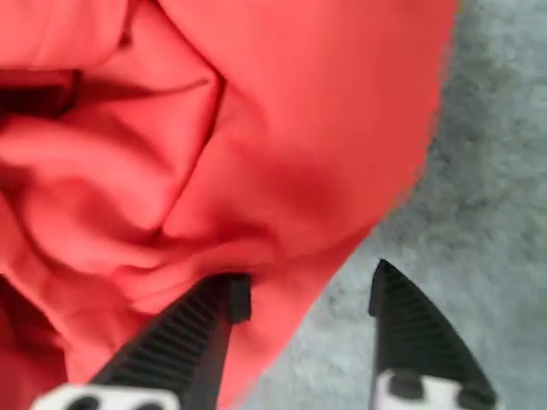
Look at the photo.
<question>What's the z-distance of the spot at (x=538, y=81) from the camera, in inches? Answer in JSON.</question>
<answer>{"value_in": 5}</answer>
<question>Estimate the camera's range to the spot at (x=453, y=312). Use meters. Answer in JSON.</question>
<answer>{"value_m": 0.14}</answer>
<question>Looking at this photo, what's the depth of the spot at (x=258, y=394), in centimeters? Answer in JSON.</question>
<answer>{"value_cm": 15}</answer>
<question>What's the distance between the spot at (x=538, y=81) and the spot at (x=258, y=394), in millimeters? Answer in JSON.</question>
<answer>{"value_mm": 148}</answer>
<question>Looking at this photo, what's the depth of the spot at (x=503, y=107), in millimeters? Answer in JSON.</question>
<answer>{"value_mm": 122}</answer>
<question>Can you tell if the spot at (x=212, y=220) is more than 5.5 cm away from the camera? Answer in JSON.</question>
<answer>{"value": true}</answer>
